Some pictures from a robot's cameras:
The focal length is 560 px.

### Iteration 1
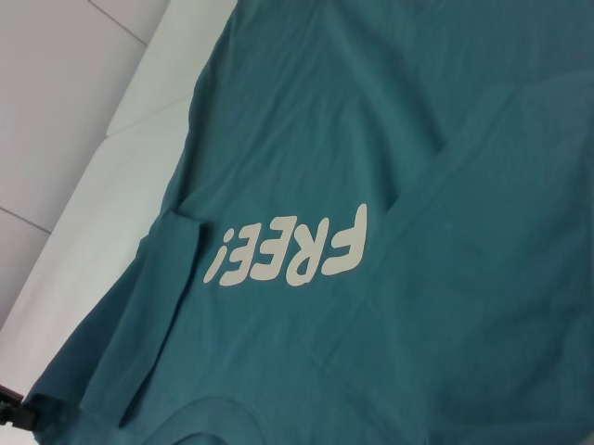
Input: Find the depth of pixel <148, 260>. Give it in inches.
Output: 21.2

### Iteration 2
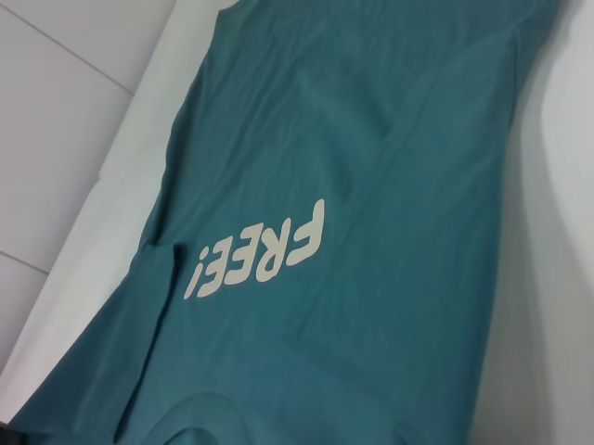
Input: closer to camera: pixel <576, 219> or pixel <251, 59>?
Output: pixel <576, 219>

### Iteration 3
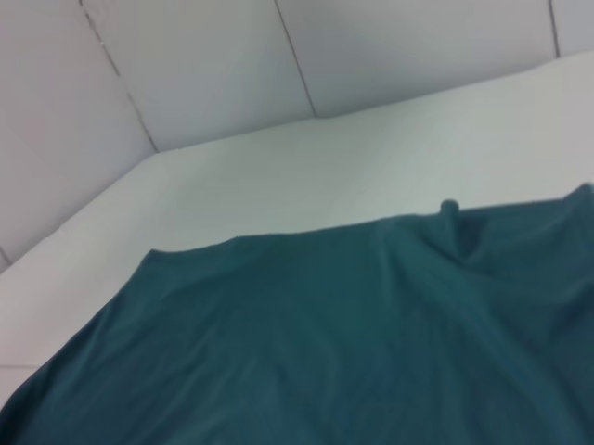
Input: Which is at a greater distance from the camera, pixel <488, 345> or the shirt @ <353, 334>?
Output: shirt @ <353, 334>
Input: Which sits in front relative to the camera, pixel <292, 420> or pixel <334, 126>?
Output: pixel <292, 420>
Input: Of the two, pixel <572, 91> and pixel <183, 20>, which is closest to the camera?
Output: pixel <572, 91>

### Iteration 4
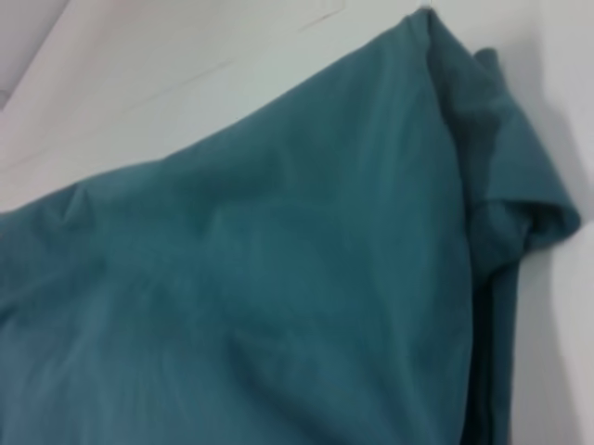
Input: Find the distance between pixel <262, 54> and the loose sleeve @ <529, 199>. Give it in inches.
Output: 11.9
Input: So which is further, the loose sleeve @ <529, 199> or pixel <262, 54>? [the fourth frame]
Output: pixel <262, 54>
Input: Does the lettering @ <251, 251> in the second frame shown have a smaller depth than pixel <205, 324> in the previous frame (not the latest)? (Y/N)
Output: Y
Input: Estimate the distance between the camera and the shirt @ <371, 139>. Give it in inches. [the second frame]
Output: 15.0
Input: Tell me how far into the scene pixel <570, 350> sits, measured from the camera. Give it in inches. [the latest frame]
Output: 8.2
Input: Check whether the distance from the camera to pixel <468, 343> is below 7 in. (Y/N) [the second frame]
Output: N
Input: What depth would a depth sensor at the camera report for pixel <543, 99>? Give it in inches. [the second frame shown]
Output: 11.6
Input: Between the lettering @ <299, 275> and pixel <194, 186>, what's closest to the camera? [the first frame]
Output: lettering @ <299, 275>
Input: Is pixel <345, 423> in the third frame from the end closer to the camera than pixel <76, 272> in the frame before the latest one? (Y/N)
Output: Y
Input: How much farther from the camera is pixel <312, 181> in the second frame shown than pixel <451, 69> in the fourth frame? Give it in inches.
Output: 5.4
